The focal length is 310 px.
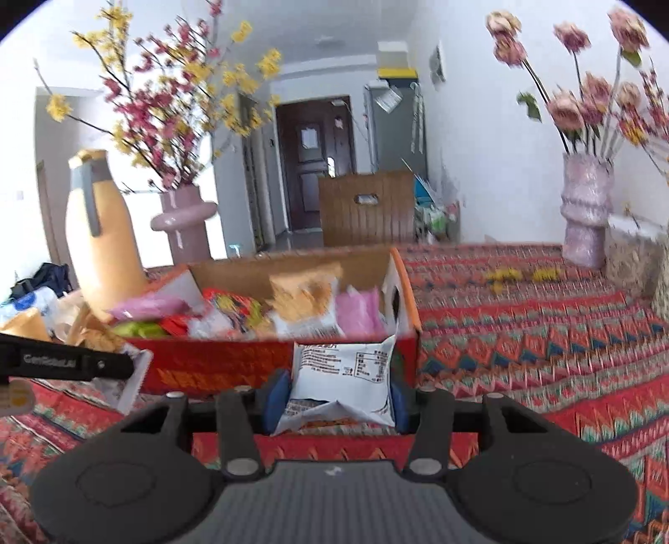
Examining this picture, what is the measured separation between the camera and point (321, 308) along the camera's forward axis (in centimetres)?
24.2

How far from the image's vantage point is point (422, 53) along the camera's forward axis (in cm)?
208.7

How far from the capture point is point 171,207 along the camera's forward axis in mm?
535

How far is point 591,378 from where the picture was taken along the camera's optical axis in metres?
0.223

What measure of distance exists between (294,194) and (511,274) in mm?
4603

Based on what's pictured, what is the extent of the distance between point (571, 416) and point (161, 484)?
0.279 m

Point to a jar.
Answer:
(631, 255)

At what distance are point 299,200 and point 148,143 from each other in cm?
448.8

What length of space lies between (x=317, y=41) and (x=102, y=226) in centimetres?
391.5

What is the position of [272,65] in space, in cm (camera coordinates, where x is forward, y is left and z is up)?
(35.7, 9.4, 35.3)

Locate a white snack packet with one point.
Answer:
[343, 377]

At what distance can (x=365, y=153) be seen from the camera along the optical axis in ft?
13.941

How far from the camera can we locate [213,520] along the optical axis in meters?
0.039

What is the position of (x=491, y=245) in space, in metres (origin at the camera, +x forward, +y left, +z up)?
(0.667, -0.371, 0.134)

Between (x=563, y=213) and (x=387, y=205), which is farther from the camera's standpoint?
(x=387, y=205)

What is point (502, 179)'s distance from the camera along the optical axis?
1182mm

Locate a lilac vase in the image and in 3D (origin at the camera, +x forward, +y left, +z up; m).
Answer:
[586,218], at (0.462, -0.507, 0.170)

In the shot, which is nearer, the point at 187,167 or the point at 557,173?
the point at 187,167

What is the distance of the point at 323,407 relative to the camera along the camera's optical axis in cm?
11.7

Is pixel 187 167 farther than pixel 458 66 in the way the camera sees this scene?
No
